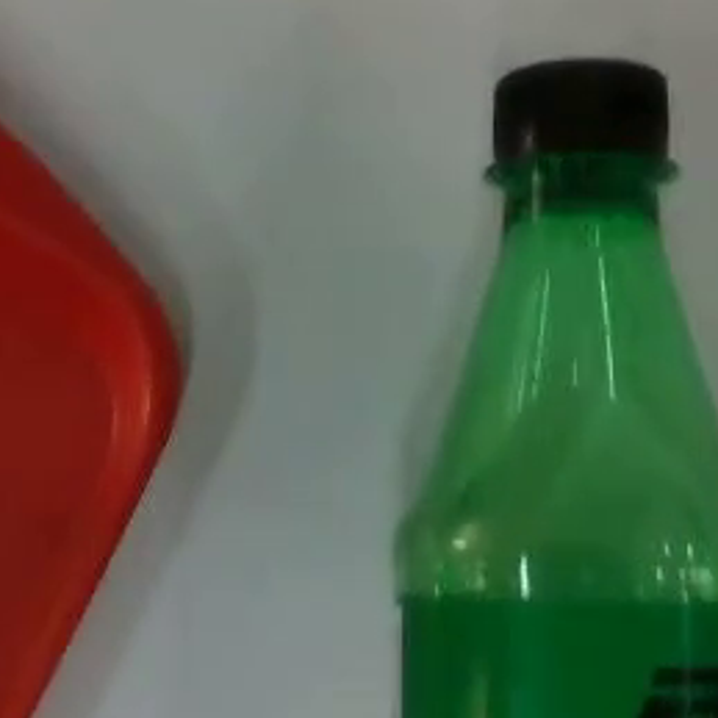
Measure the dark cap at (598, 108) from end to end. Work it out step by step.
True size ~ 2.7 cm
Opposite edges: (496, 112), (670, 106)
Size in pixels = sqrt((670 - 496)**2 + (112 - 106)**2) = 174 px
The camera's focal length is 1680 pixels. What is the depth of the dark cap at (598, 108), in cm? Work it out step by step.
Distance = focal length * true size / size in pixels = 1680 * 2.7 / 174 = 26.1 cm
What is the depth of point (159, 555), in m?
0.301
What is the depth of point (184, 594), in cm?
30.0
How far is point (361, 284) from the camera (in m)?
0.300
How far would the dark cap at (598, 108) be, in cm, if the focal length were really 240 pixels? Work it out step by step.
Distance = focal length * true size / size in pixels = 240 * 2.7 / 174 = 3.7 cm
